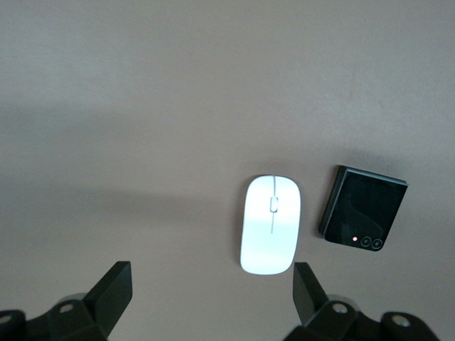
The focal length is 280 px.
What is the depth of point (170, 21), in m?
0.256
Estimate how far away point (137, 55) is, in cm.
26.1
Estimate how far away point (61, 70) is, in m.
0.261
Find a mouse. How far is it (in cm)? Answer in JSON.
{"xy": [270, 224], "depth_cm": 28.0}
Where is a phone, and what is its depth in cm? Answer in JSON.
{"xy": [362, 210], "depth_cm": 29.6}
